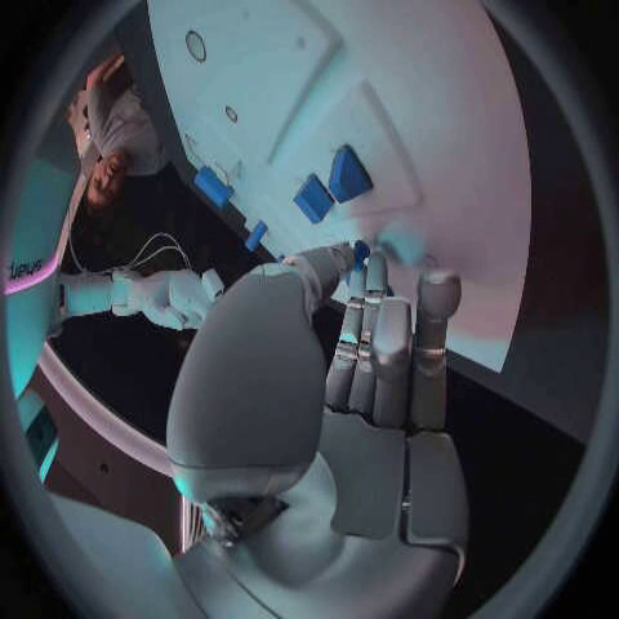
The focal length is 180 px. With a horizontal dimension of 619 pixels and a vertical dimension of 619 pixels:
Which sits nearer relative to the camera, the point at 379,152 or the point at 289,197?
the point at 379,152

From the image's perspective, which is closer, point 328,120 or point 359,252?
point 328,120

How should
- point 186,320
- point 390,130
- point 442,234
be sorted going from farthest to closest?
1. point 186,320
2. point 442,234
3. point 390,130

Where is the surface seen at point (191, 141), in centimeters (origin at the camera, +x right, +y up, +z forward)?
(-13.4, 15.0, 13.2)

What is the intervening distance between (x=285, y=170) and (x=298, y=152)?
1.11 inches

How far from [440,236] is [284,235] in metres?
0.202

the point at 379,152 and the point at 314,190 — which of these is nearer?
the point at 379,152

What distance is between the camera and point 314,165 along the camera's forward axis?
0.096 meters

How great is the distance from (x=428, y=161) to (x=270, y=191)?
0.153 metres

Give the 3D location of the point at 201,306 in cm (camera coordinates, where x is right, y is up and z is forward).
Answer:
(-24.3, 0.6, 34.1)

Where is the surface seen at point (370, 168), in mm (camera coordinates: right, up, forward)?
(29, 55, 72)

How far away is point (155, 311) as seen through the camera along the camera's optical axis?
0.311 metres

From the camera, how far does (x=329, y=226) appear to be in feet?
0.491

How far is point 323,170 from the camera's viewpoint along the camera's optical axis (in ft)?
0.309

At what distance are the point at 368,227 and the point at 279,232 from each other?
16.2 cm

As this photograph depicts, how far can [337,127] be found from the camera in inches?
2.59

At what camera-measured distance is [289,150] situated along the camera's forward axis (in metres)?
0.100

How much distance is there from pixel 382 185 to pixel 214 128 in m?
0.159

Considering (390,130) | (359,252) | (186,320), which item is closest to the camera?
(390,130)

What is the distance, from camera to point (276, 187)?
15.1 centimetres

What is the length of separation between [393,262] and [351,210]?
0.160 ft

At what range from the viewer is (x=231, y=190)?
0.231 meters

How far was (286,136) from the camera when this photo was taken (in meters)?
0.091
